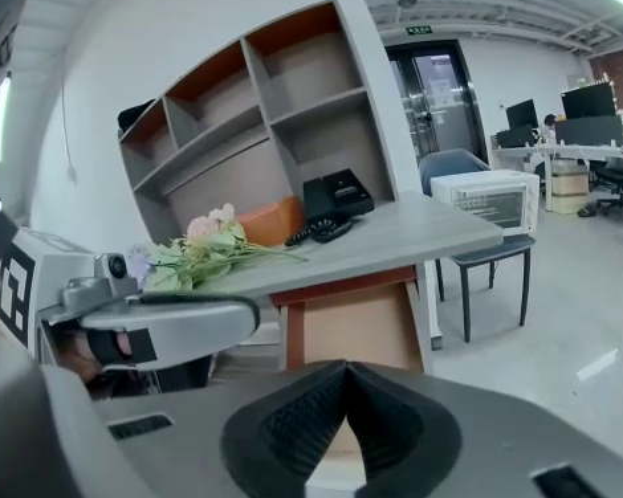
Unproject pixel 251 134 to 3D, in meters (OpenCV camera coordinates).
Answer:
(-0.200, -0.363, 0.591)

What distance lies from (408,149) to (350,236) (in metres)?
0.412

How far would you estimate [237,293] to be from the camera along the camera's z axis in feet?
0.772

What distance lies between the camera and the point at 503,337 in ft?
1.946

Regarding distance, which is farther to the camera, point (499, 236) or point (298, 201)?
point (298, 201)

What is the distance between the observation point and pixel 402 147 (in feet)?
1.646

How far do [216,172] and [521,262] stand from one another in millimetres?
1799

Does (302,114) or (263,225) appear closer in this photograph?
(263,225)

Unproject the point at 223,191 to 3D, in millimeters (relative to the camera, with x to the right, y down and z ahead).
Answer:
(-320, -207, 696)

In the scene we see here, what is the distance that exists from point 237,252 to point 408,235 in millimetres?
265

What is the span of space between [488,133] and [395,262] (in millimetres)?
3721

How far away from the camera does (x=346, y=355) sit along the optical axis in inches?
10.48

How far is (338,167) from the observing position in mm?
576

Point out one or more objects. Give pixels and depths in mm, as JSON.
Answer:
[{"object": "open drawer", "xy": [353, 321], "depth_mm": 291}, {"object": "chair", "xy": [495, 252], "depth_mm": 557}]

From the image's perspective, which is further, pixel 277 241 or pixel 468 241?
pixel 277 241

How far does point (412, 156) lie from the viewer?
0.505 meters

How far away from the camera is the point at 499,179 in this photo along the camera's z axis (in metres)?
0.533

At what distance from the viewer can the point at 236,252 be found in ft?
1.087
